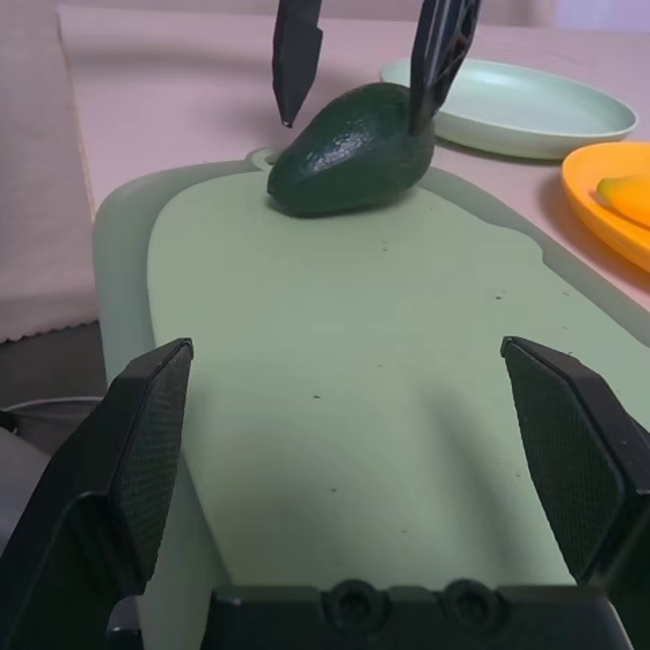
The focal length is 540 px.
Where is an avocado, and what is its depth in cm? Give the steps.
Position in the image: (358, 156)
Edges: (278, 205), (408, 119)
Apparent size = √((408 - 278)² + (205 - 119)²) = 156 px
True size ≈ 7.6 cm
Depth = focal length · true size / apparent size = 540 · 7.6 / 156 = 26.3 cm
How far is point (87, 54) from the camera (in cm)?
46.8
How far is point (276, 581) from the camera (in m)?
0.131
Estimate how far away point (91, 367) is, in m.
1.167
